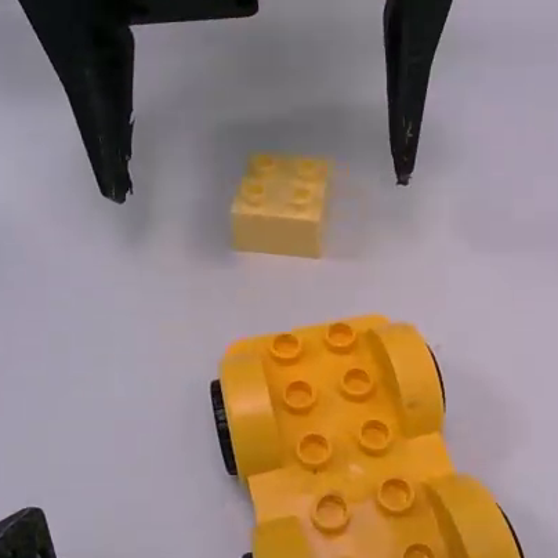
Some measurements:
| the small block_width (millimetres) | 33 |
| lens-to-small block distance (millimetres) | 194 |
